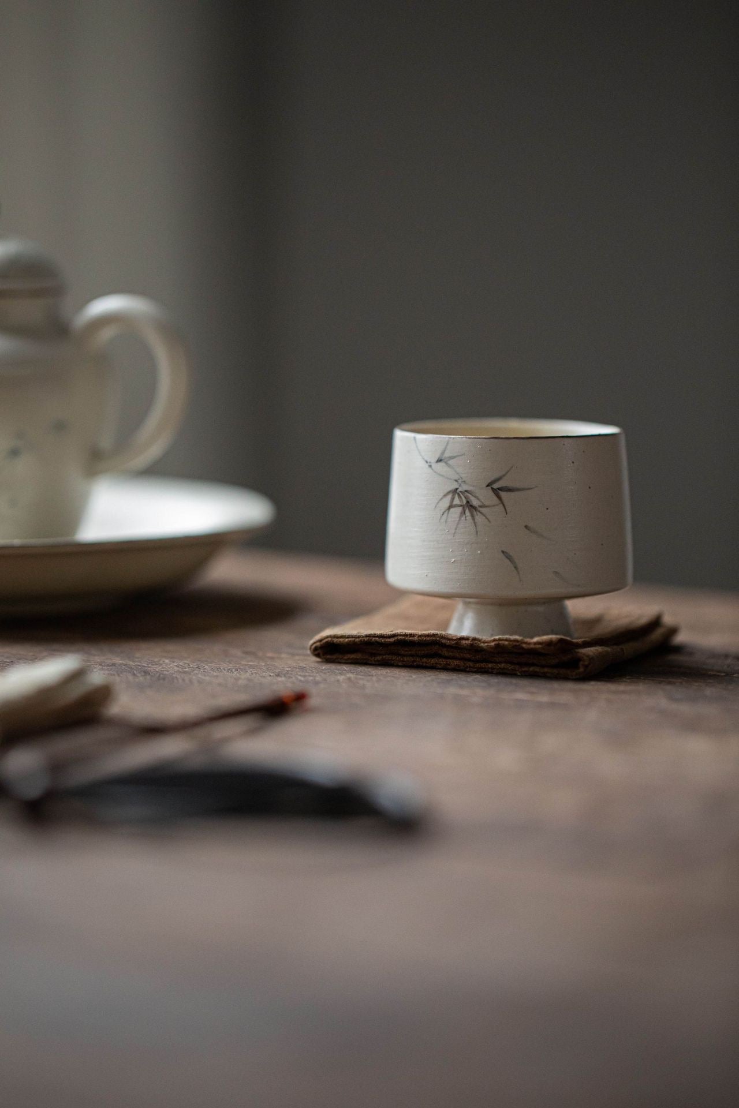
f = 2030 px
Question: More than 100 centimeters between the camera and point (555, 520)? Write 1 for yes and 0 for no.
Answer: 0

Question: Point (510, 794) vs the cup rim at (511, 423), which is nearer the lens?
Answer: That would be point (510, 794).

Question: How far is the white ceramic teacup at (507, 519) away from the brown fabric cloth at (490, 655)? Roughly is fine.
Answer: They're about 4 centimeters apart.

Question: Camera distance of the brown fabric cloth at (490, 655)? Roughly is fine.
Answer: Roughly 59 centimeters.

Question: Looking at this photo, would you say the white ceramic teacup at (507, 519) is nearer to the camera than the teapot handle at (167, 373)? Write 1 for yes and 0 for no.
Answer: 1

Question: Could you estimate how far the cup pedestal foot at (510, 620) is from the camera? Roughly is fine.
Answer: Roughly 59 centimeters from the viewpoint.

